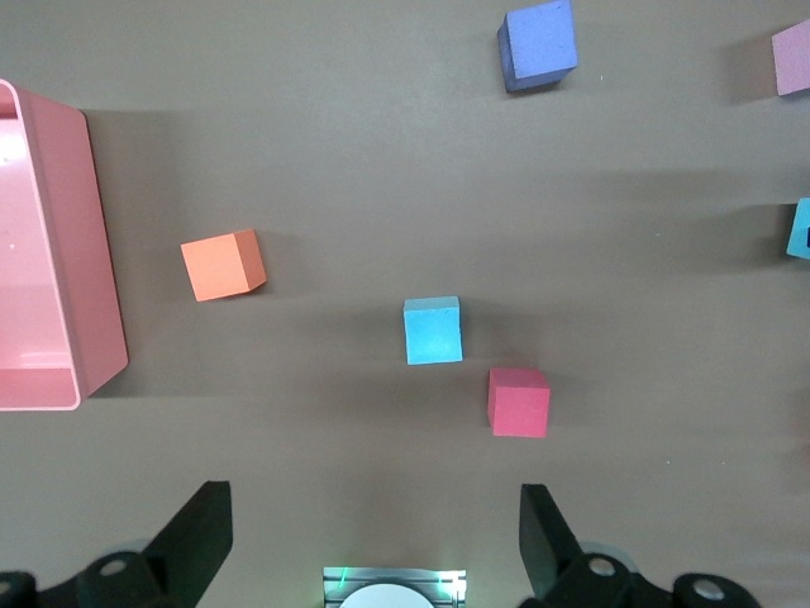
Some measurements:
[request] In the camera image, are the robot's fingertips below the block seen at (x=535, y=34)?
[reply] Yes.
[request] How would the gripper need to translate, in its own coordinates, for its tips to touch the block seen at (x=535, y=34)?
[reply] Right: 126 millimetres, up: 289 millimetres and forward: 310 millimetres.
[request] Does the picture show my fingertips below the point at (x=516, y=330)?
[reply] Yes.
